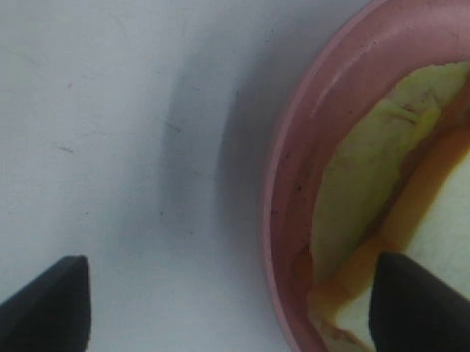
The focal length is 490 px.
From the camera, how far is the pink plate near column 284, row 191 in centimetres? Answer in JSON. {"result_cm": 21.5}
